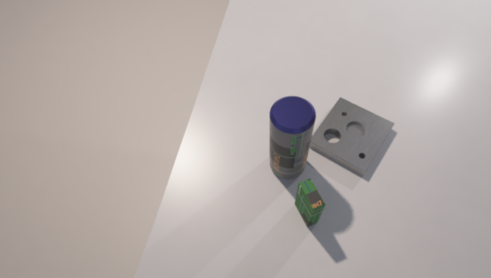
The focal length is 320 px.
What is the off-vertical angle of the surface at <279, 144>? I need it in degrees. about 0 degrees
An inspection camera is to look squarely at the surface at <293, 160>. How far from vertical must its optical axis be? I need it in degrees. about 90 degrees
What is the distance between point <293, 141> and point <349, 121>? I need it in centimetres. about 16.4 cm
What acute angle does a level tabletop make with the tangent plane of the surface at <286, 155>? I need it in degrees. about 90 degrees
